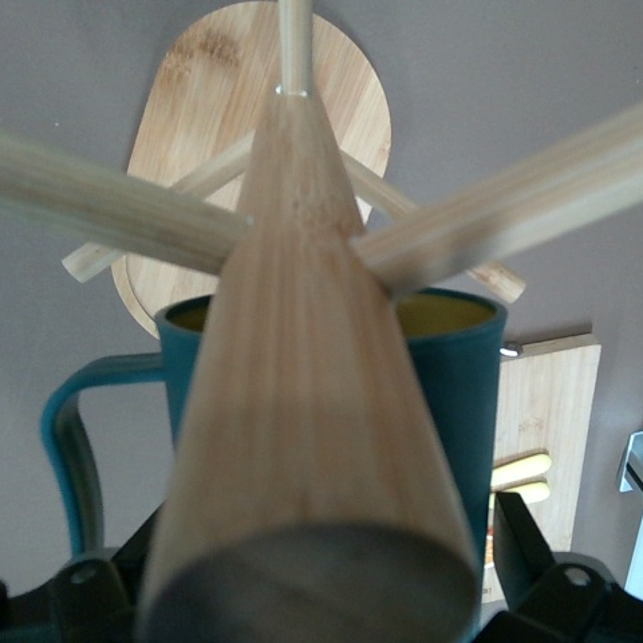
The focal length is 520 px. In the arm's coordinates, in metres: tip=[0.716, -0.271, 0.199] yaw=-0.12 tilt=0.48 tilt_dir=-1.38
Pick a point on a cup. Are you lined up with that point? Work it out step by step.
Cup: at (464, 389)
Spot straight below the gripper: (311, 263)
Gap right in the picture ≈ 0.026 m
Gap up in the picture ≈ 0.070 m (measured in the arm's xy plane; from this camera angle, the point appears below the landing spot)
Picture right, in the arm's axes = (cos(yaw), sin(yaw)) = (cos(-0.12), sin(-0.12)) = (0.993, -0.120)
Picture up, in the arm's axes = (-sin(yaw), cos(yaw)) = (0.120, 0.993)
Move = gap right × picture right + gap up × picture up = 0.026 × (0.993, -0.120) + 0.070 × (0.120, 0.993) = (0.034, 0.066) m
Target = tip + move = (0.716, -0.271) + (0.034, 0.066) = (0.750, -0.205) m
Distance to move = √(0.034² + 0.066²) = 0.074 m
Lined up (within 0.02 m)? 0.074 ≥ 0.02, so no
